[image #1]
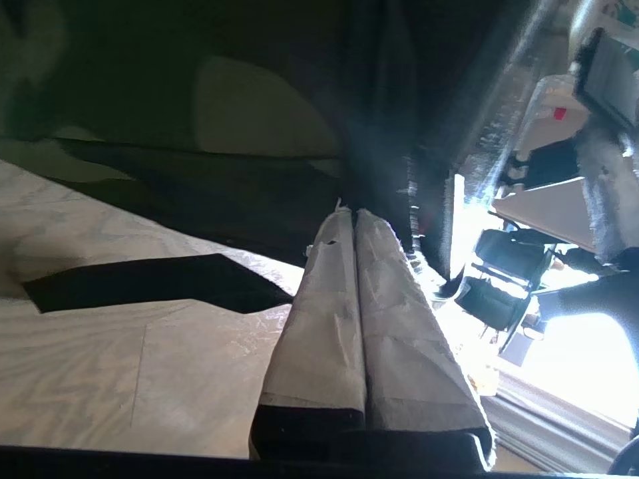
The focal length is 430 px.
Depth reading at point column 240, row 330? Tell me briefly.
Roughly 0.558 meters.

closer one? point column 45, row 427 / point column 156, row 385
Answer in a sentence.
Point column 45, row 427 sits closer.

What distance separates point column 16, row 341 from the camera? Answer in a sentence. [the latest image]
The camera is 0.284 meters from point column 16, row 341.

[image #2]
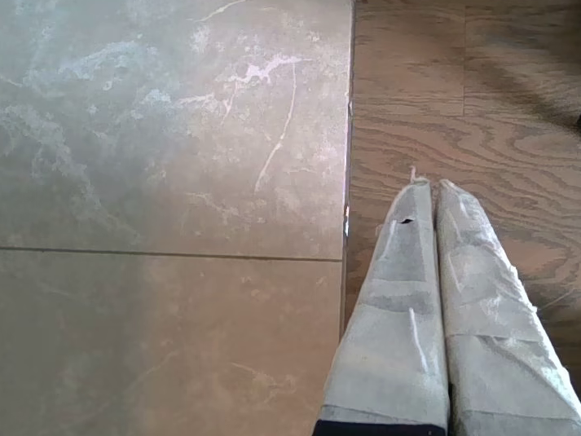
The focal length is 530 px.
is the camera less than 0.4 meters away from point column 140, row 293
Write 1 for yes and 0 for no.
0

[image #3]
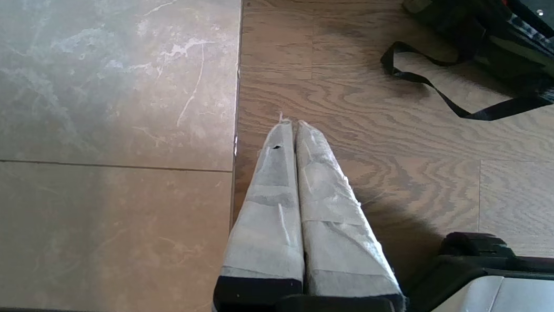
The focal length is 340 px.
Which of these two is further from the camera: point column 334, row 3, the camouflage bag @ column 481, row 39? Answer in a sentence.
Point column 334, row 3 is farther.

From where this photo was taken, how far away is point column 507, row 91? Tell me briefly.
Roughly 0.626 meters from the viewpoint.

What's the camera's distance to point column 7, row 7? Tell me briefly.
Around 0.589 meters.

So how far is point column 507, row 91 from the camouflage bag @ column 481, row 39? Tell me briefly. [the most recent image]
Approximately 0.152 meters.

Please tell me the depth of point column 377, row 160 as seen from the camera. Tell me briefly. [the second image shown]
Around 0.603 meters.

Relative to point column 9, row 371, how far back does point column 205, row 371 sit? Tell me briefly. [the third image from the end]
0.234 meters farther.

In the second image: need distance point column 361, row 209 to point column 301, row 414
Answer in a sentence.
It comes to 0.240 meters.

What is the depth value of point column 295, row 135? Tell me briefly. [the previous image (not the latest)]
Roughly 0.619 meters.

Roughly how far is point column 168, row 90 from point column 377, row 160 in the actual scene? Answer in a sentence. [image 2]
I get 0.258 meters.

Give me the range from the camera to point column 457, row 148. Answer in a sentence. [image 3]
The depth is 0.628 meters.

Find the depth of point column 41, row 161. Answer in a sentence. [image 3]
It's roughly 0.582 meters from the lens.

